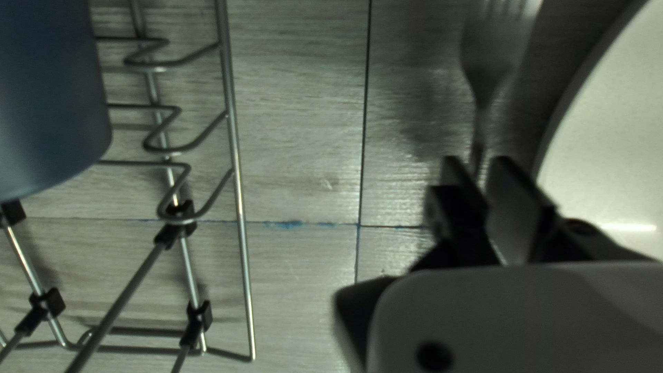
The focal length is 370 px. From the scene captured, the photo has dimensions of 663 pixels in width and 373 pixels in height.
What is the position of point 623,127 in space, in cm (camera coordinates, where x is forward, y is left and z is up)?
(15.7, -12.5, 2.4)

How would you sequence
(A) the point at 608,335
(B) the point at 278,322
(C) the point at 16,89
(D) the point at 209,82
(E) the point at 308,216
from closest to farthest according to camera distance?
(A) the point at 608,335 → (C) the point at 16,89 → (D) the point at 209,82 → (E) the point at 308,216 → (B) the point at 278,322

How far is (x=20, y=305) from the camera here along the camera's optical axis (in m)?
0.229

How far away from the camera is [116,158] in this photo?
178 millimetres

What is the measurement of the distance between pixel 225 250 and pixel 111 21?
0.393 ft

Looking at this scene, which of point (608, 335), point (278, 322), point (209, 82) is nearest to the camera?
point (608, 335)

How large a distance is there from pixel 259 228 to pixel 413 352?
5.39 inches

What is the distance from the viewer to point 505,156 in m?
0.156

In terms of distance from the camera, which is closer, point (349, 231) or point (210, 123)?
point (210, 123)

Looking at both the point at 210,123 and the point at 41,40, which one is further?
the point at 210,123

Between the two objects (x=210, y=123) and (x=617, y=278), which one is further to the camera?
(x=210, y=123)

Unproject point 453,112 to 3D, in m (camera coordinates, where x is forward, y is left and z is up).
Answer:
(0.162, -0.055, 0.031)

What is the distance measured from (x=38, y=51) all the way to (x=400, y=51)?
0.394ft

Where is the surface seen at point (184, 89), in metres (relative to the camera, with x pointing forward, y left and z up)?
(0.160, 0.062, 0.041)

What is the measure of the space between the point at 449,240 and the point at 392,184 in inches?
2.52

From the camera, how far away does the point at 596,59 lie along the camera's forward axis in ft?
0.470

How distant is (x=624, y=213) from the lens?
0.589 ft

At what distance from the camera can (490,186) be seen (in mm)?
143

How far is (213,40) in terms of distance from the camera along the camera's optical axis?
150 mm

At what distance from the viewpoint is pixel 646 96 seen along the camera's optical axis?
0.150 meters

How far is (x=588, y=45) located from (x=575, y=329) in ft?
0.411

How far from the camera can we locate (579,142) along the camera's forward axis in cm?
16.1

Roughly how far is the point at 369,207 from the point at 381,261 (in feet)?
0.120
